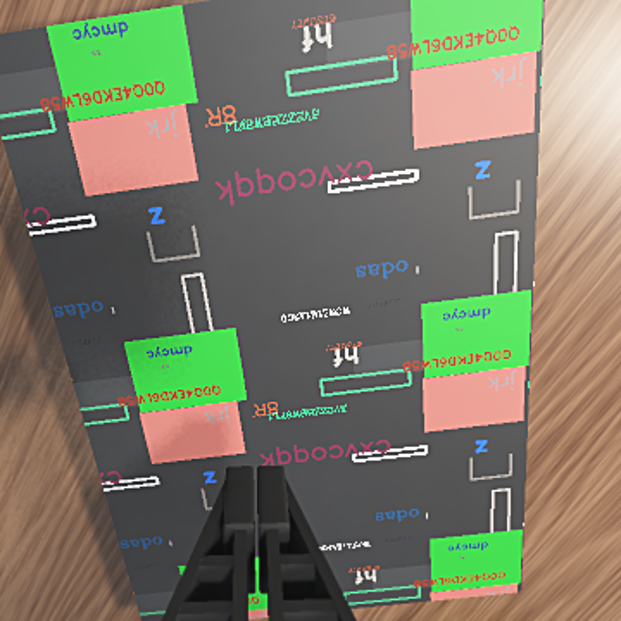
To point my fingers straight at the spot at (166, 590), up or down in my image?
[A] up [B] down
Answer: B
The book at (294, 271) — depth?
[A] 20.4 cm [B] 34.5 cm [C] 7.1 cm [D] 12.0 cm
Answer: A
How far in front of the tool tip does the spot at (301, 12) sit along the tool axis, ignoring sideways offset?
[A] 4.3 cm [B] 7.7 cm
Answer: B
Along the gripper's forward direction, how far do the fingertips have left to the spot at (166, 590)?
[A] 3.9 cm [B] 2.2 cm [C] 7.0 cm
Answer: C
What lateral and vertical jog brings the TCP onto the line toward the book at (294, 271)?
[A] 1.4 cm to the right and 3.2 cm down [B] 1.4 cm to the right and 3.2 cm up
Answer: B
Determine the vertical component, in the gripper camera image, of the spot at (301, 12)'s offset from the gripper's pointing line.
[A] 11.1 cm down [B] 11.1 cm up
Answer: B
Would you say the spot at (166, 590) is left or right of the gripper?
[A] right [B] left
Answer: B
